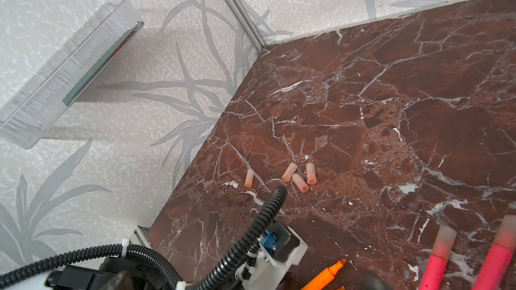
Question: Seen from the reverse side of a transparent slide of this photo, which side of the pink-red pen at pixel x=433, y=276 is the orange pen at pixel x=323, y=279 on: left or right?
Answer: right

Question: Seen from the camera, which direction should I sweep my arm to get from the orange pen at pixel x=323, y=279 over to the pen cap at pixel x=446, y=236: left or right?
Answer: right

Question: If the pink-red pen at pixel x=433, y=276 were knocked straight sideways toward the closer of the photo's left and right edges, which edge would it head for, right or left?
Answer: right

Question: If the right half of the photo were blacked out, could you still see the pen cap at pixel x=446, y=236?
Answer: no

